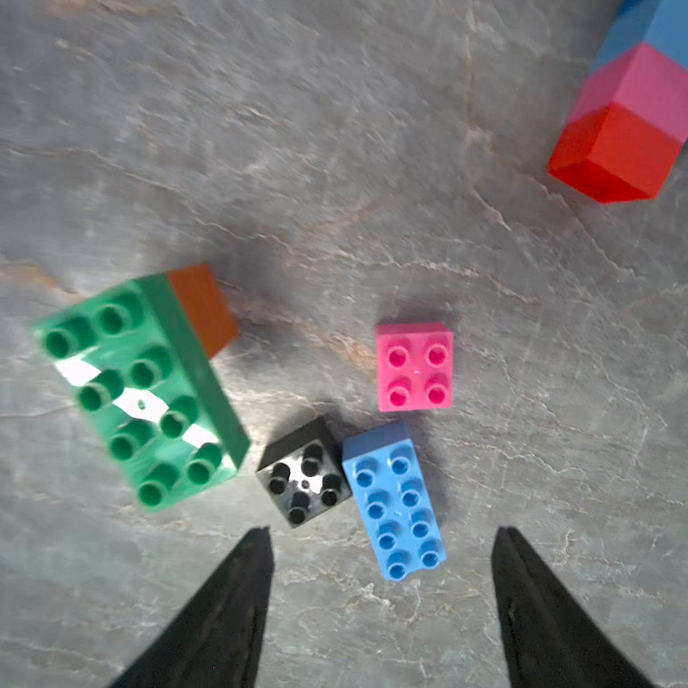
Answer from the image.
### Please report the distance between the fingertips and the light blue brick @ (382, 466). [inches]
~3.0 inches

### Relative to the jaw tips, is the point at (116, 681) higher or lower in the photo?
lower

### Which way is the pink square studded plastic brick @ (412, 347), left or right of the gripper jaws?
right

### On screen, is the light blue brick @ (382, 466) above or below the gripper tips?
above

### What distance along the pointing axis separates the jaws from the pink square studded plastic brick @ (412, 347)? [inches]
~3.0 inches

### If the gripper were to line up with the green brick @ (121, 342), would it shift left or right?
left

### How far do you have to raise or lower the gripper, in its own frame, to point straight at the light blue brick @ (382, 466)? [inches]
1.5 inches down

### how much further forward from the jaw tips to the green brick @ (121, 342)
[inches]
~1.3 inches

